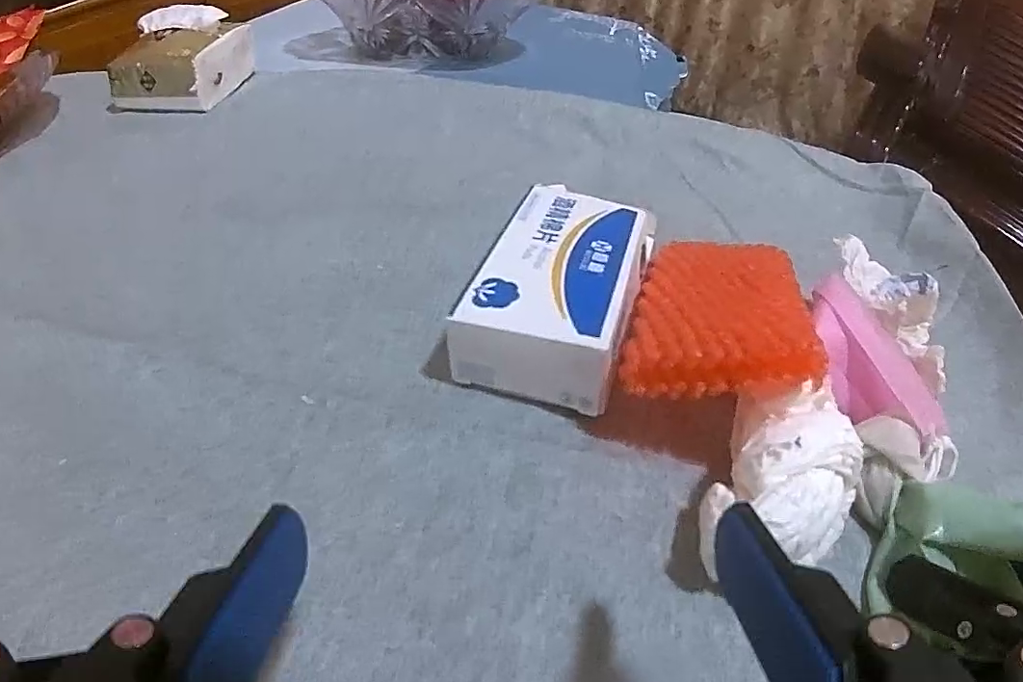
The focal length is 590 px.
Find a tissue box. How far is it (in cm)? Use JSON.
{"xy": [538, 325], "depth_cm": 19.4}
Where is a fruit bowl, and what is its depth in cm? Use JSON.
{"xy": [463, 25], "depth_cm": 50.2}
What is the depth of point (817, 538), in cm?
15.1
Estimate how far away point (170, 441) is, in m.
0.18
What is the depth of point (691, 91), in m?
2.07
